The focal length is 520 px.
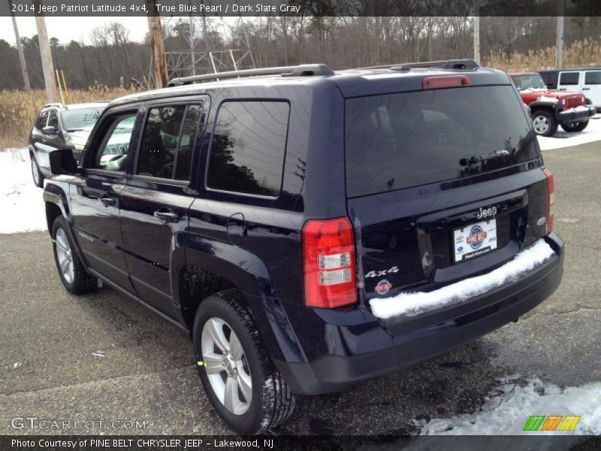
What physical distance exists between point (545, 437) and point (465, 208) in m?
1.21

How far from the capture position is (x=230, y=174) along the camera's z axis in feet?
8.86

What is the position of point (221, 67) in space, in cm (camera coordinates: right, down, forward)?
(-444, -886, 2930)

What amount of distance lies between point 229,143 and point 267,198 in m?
0.47

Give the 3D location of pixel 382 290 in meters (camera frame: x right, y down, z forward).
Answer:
(0.36, 0.29, 2.32)

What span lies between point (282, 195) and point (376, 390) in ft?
4.89

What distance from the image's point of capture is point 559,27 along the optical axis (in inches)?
983

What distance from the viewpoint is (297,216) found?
2.29 m

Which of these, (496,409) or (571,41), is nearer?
(496,409)

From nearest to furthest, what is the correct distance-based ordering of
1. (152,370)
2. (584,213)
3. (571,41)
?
(152,370), (584,213), (571,41)

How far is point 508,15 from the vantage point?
5141 cm

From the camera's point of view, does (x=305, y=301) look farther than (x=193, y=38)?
No

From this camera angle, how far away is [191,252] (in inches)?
113

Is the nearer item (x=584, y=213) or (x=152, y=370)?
(x=152, y=370)

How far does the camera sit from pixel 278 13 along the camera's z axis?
34438 millimetres

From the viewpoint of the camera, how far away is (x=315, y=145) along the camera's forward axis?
2262mm

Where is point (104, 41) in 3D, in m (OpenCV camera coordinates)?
(-24.12, -22.55, 64.19)

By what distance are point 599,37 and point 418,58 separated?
15.2 m

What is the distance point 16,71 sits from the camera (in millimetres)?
62469

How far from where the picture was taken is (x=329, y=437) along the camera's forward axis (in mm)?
2766

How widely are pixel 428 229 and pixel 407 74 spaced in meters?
0.77

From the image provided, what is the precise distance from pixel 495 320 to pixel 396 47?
147ft

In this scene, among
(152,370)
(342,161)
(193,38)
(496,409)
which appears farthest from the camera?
(193,38)
